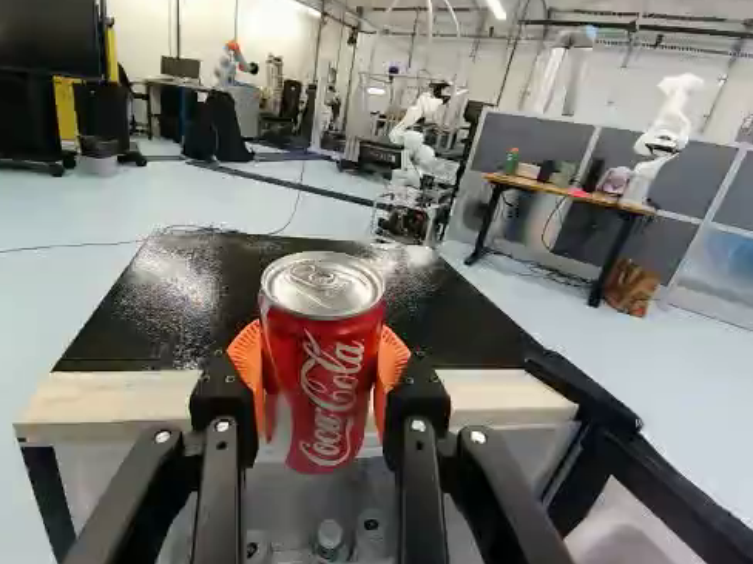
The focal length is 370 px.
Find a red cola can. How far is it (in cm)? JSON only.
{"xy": [320, 296], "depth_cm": 16.4}
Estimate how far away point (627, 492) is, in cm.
28.8
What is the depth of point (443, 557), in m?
0.089
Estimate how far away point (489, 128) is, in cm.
310.6
